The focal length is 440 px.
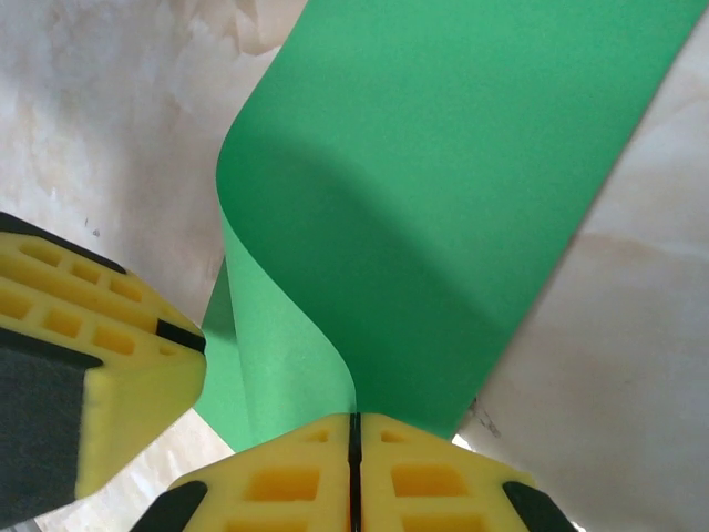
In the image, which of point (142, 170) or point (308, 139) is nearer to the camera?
point (308, 139)

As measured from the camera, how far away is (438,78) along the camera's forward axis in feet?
0.35

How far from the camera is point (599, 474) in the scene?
93mm

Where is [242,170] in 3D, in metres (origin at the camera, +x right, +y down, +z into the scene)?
(-0.036, -0.033, 0.141)

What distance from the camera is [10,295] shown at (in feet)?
0.32

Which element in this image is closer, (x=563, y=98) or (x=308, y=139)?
(x=563, y=98)

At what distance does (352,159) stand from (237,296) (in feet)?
0.16

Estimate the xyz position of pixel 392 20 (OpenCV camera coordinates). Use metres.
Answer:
(0.010, -0.066, 0.114)

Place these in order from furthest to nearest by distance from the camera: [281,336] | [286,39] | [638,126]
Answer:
[286,39] > [281,336] > [638,126]

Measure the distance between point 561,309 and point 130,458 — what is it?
0.358 feet

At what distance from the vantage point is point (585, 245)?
0.09 meters

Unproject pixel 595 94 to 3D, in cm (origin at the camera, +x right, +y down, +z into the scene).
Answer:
(5.0, -3.7, 9.0)

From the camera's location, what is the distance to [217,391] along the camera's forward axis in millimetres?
156

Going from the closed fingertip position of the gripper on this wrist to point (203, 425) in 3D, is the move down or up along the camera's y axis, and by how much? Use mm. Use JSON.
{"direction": "down", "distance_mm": 22}

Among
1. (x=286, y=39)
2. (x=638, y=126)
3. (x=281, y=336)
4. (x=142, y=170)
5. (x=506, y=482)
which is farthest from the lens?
(x=142, y=170)

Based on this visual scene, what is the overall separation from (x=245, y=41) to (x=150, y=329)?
9.7 cm

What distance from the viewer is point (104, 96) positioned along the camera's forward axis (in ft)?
0.62

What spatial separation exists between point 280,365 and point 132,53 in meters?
0.15

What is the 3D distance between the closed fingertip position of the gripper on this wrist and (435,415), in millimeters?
26

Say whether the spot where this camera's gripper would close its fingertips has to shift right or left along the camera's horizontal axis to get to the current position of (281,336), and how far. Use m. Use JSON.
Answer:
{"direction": "left", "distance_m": 0.019}

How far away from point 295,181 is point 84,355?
0.07 m

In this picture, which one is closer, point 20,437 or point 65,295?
point 20,437

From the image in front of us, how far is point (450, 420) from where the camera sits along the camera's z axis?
108 mm

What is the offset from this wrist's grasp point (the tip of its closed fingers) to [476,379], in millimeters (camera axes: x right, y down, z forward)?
(29, -9, 12)

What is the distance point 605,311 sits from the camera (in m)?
0.09

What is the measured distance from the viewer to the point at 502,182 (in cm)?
10.0
